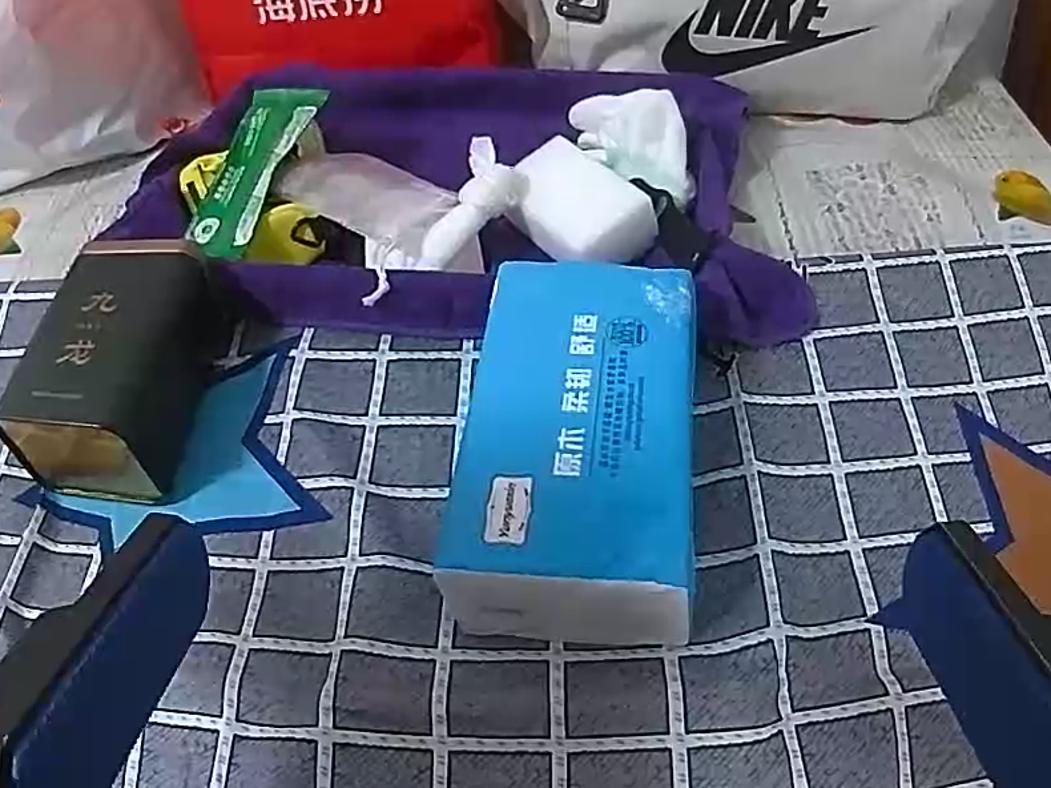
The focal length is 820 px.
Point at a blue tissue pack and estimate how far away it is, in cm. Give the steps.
Position in the image: (575, 442)
Endpoints: (456, 442), (692, 459)
Size in pixels = √((692 − 456)² + (459 − 442)²) = 237 px
Actual size ≈ 8.8 cm
Distance = focal length × actual size / size in pixels = 820 × 8.8 / 237 = 30.4 cm
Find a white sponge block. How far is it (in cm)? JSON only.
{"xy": [588, 202], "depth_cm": 42.1}
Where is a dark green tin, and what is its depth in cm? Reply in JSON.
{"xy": [109, 369], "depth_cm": 32.8}
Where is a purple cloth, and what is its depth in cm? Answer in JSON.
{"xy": [409, 302], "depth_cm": 40.5}
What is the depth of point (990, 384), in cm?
37.1
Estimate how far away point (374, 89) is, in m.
0.553
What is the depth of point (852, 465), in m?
0.347
